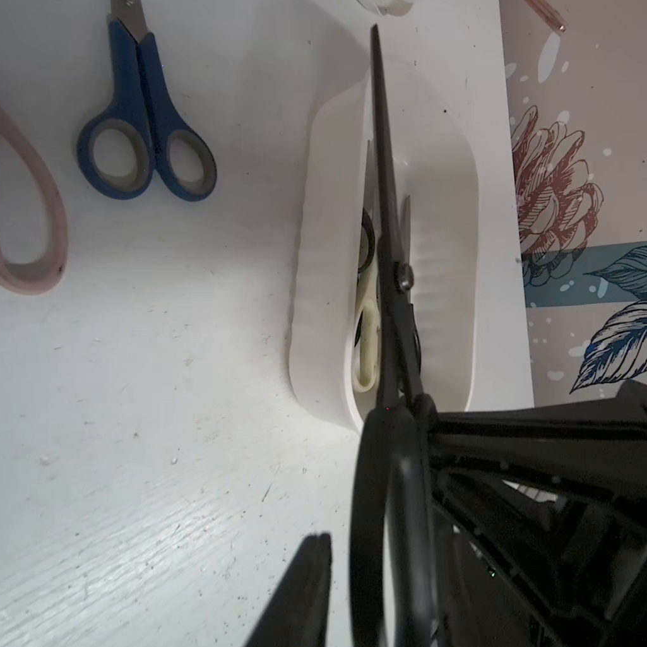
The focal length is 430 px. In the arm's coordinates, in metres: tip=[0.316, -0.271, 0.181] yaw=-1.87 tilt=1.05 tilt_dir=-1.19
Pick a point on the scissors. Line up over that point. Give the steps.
Scissors: at (139, 113)
Where the gripper would land: (90, 452)
Offset right in the picture ~ 0.006 m
Offset up in the picture ~ 0.150 m
Picture right, in the arm's axes = (cos(yaw), sin(yaw)) = (cos(-1.87), sin(-1.87)) = (-0.295, -0.956)
Picture up, in the arm's axes = (-sin(yaw), cos(yaw)) = (0.956, -0.295)
Move = offset right * picture right + offset up * picture up = 0.006 * (-0.295, -0.956) + 0.150 * (0.956, -0.295) = (0.142, -0.050) m
Target = tip + move = (0.316, -0.271) + (0.142, -0.050) = (0.458, -0.321) m
Length of the move = sqrt(0.142**2 + (-0.050)**2) = 0.151 m
Lined up before moving (within 0.02 m)? 0.151 >= 0.02, so no
